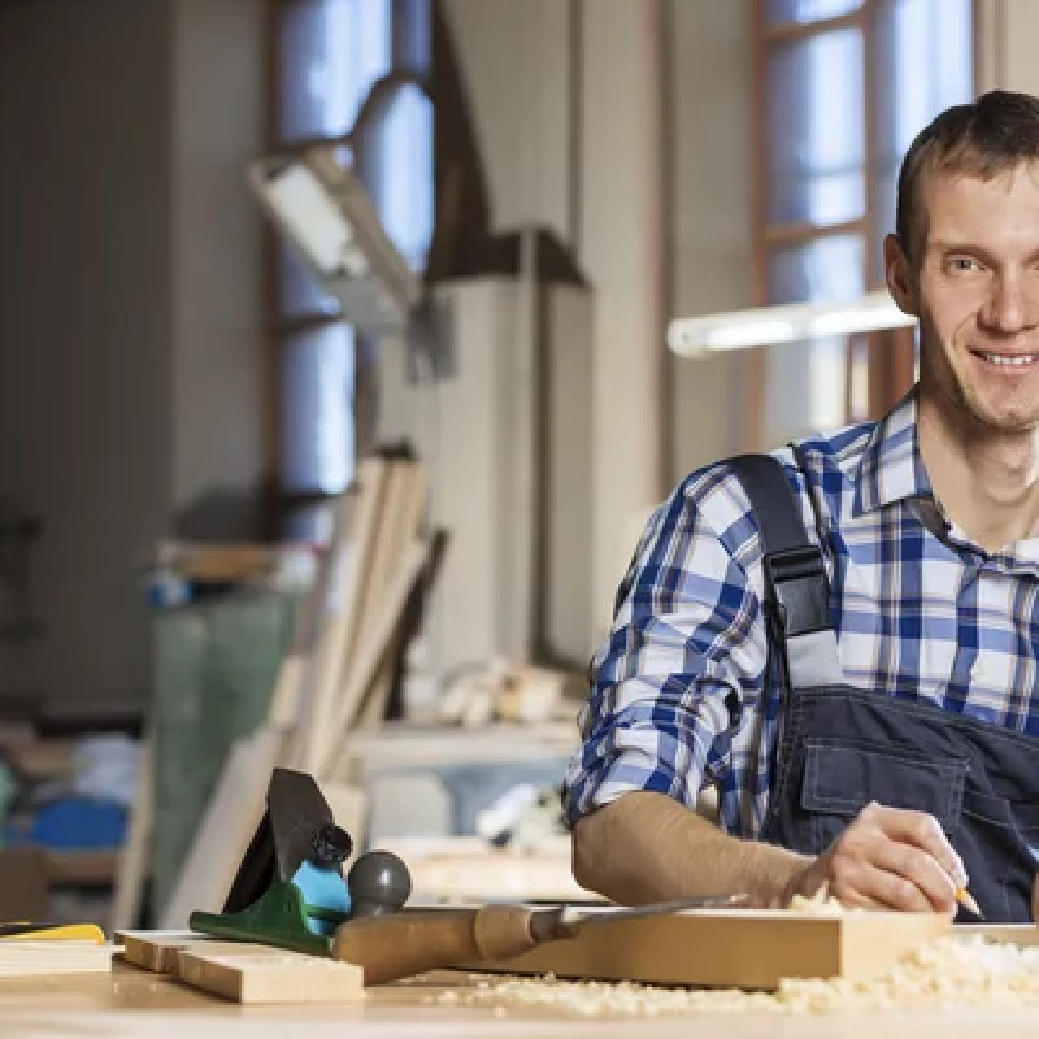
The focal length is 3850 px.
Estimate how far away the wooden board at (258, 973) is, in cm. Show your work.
Opposite edges: (175, 968), (365, 990)
Real span ≈ 10.6 cm
Apparent span = √((365 - 175)² + (990 - 968)²) = 191 px
Depth = focal length · real span / apparent span = 3850 · 10.6 / 191 = 213.7 cm
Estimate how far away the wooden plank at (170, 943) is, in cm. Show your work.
Opposite edges: (122, 948), (262, 947)
Real span ≈ 8.7 cm
Apparent span = √((262 - 122)² + (948 - 947)²) = 140 px
Depth = focal length · real span / apparent span = 3850 · 8.7 / 140 = 239.2 cm
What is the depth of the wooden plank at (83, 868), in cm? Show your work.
Opposite edges: (46, 868), (118, 868)
Real span ≈ 15.6 cm
Apparent span = 118 - 46 = 72 px
Depth = focal length · real span / apparent span = 3850 · 15.6 / 72 = 834.2 cm
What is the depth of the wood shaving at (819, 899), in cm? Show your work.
Opposite edges: (787, 910), (862, 910)
Real span ≈ 4.3 cm
Apparent span = 862 - 787 = 75 px
Depth = focal length · real span / apparent span = 3850 · 4.3 / 75 = 220.7 cm
